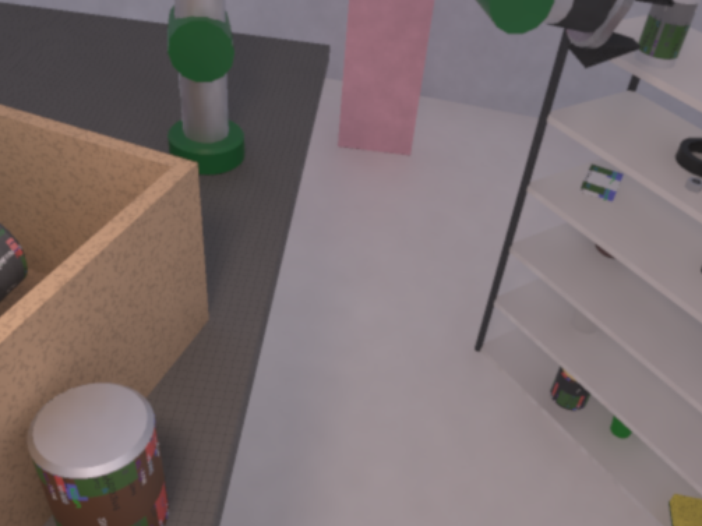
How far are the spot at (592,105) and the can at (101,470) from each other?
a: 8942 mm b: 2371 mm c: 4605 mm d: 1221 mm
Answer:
d
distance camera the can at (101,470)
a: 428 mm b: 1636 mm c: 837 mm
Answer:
a
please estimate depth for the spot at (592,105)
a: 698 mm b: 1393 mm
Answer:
b
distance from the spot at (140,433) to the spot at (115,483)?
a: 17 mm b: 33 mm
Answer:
b
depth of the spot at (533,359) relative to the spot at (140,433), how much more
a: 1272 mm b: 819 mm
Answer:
a
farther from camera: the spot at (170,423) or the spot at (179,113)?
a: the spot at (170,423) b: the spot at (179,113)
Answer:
b
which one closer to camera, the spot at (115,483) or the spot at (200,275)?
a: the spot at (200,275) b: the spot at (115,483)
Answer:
b
